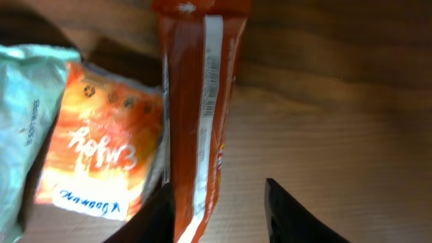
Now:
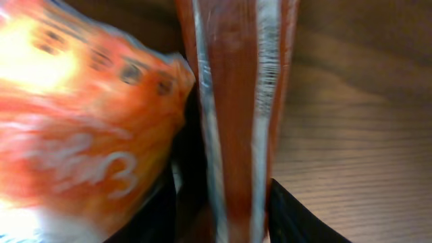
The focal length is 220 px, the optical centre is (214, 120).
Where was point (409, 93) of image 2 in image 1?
[346, 99]
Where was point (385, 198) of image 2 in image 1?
[336, 183]
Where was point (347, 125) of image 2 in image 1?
[295, 126]
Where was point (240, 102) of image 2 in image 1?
[192, 113]
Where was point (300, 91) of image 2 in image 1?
[252, 101]
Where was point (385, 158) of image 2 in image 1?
[332, 151]
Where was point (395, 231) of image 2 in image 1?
[350, 211]
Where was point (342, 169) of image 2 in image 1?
[295, 159]
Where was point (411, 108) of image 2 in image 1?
[350, 110]
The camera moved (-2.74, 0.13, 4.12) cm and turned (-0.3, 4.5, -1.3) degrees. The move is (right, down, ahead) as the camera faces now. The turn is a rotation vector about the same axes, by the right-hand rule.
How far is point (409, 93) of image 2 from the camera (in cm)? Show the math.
In image 1: (346, 99)
Lens distortion: small
Without the rotation = (346, 99) rotated by (0.3, -4.5, 1.3) degrees = (324, 101)
Shift in x = 324 − 409 = -85 px
Pixels from centre = 324 − 214 = 110 px
Depth = (focal length × move right − pixels from centre × move ahead) ÷ shift = (220 × (-2.74) − 110 × 4.12) ÷ (-85) = (-602.8 − 453.2) ÷ (-85) = -1056 ÷ (-85) = 12.4 cm
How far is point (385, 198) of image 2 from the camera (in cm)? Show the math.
In image 1: (336, 183)
Lens distortion: small
Without the rotation = (336, 183) rotated by (0.3, -4.5, 1.3) degrees = (313, 182)
Shift in x = 313 − 385 = -72 px
Pixels from centre = 313 − 214 = 99 px
Depth = (focal length × move right − pixels from centre × move ahead) ÷ shift = (220 × (-2.74) − 99 × 4.12) ÷ (-72) = (-602.8 − 407.88) ÷ (-72) = -1010.68 ÷ (-72) = 14.0 cm
